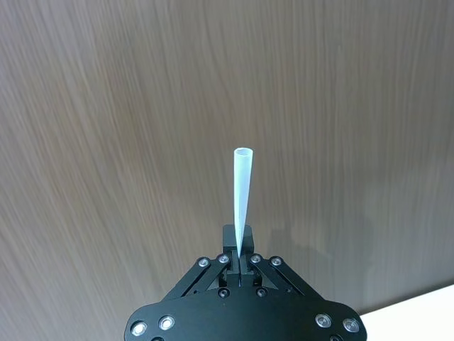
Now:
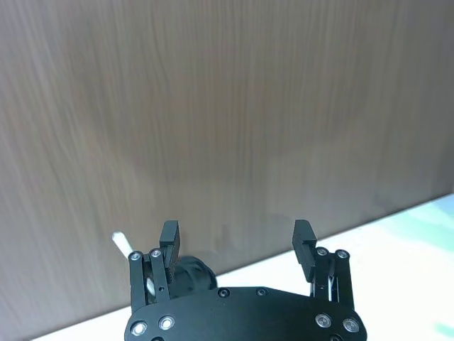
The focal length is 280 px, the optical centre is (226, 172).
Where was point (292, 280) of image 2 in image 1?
[379, 328]
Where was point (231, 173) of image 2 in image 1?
[298, 196]
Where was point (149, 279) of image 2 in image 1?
moved
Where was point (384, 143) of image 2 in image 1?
out of view
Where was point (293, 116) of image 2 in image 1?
[382, 117]
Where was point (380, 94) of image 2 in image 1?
out of view
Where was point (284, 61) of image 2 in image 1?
[370, 41]
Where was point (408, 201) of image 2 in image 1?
out of view
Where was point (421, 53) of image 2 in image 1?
out of view
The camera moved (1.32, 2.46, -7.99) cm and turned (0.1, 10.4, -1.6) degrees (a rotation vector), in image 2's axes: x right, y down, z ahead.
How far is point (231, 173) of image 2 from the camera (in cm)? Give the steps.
In image 1: (298, 196)
Lens distortion: small
Corrected for the turn = (298, 196) rotated by (-0.1, -10.4, 1.6) degrees = (245, 197)
Shift in y = 197 - 173 = 24 px
Pixels from centre = 197 - 172 = 25 px
Depth = (focal length · move down - pixels from centre · move ahead) / shift = (280 · 2.46 - 25 · (-7.99)) / 24 = (688.8 - (-199.75)) / 24 = 888.55 / 24 = 37.0 cm
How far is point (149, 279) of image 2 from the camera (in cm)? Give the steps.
In image 1: it moved, so can't triangulate
Depth by eye ≈ 15.1 cm
